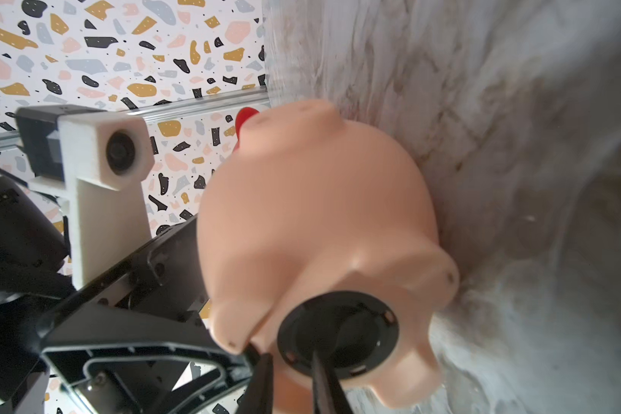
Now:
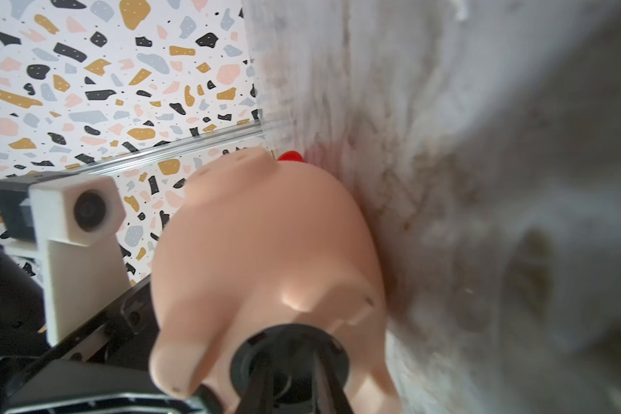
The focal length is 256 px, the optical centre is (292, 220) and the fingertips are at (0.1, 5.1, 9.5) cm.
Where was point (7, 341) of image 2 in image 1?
[33, 279]
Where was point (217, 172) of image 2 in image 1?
[279, 121]
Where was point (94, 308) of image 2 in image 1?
[117, 256]
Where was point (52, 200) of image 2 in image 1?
[84, 135]
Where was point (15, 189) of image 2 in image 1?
[43, 119]
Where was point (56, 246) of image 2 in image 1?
[85, 187]
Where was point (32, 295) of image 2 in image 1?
[50, 237]
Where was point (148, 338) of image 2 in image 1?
[171, 291]
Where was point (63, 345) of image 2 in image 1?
[88, 289]
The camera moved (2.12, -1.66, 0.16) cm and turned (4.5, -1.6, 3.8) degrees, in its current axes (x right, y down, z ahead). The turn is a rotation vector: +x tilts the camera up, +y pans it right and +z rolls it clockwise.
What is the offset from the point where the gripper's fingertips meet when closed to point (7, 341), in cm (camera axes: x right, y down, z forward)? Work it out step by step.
Match in image 1: (33, 279)
Lens distortion: small
With the camera's turn undone = (33, 279) rotated by (-4.5, 1.6, -3.8) degrees = (46, 316)
Parallax in x = 46 - 7 = 39 px
Pixels from centre = 46 - 292 = -246 px
Depth = (focal length * move right - pixels from centre * move ahead) / parallax = (256 * 2.12 - (-246) * 0.16) / 39 = (542.72 - (-39.36)) / 39 = 582.08 / 39 = 14.9 cm
Right of the camera ≈ -16.7 cm
Down from the camera ≈ 6.6 cm
Offset = (right, down, depth) - fingertips = (-16.7, 6.6, 14.9) - (0.1, 5.1, 9.5) = (-16.8, 1.5, 5.4) cm
Would the fingertips close on that exact spot? no
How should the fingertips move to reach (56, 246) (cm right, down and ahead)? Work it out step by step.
Match in image 1: (85, 187)
Lens distortion: small
With the camera's turn undone = (85, 187) rotated by (-4.5, 1.6, -3.8) degrees = (97, 221)
Parallax in x = 97 - 56 = 41 px
Pixels from centre = 97 - 292 = -195 px
Depth = (focal length * move right - pixels from centre * move ahead) / parallax = (256 * 2.12 - (-195) * 0.16) / 41 = (542.72 - (-31.2)) / 41 = 573.92 / 41 = 14.0 cm
Right of the camera = (x - centre x) * depth / focal length = (56 - 292) * 14.0 / 256 = -12.9 cm
Down from the camera = (y - centre y) * depth / focal length = (246 - 220) * 14.0 / 256 = 1.4 cm
Offset = (right, down, depth) - fingertips = (-12.9, 1.4, 14.0) - (0.1, 5.1, 9.5) = (-13.0, -3.7, 4.5) cm
Would the fingertips close on that exact spot? no
